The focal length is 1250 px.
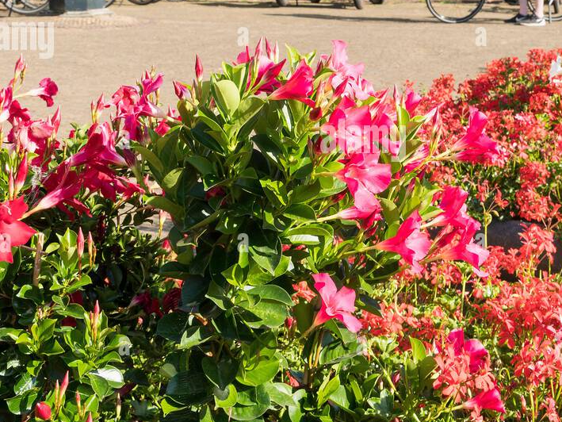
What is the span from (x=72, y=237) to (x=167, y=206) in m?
0.18

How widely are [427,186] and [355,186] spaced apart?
216 mm

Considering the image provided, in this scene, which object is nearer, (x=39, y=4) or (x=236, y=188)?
(x=236, y=188)

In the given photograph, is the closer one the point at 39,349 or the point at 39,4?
the point at 39,349

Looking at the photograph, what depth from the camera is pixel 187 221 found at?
6.30 ft

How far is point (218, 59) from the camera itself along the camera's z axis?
11357 mm

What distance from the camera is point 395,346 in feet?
7.92

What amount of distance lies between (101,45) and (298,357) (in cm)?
1048

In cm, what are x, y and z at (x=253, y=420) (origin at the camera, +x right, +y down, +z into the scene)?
(-4, 33, 198)

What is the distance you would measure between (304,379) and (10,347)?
0.50 m

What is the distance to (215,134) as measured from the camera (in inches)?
73.4

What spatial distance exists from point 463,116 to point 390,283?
1.98m

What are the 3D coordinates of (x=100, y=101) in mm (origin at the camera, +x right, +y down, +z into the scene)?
(-362, -219, 2538)

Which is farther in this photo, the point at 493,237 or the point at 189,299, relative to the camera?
the point at 493,237

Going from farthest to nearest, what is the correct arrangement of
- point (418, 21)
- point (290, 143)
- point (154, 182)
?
1. point (418, 21)
2. point (154, 182)
3. point (290, 143)

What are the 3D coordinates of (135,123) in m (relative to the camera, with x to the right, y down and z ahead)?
(-0.25, -0.15, 2.15)

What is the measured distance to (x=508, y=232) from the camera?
3.94 meters

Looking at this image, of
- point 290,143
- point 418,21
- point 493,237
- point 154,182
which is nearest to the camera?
point 290,143

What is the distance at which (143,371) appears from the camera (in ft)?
7.05

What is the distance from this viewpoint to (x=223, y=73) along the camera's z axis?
2046mm

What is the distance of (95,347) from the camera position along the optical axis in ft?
6.56

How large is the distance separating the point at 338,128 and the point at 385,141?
0.13 metres

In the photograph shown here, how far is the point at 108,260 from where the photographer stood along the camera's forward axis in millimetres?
2296
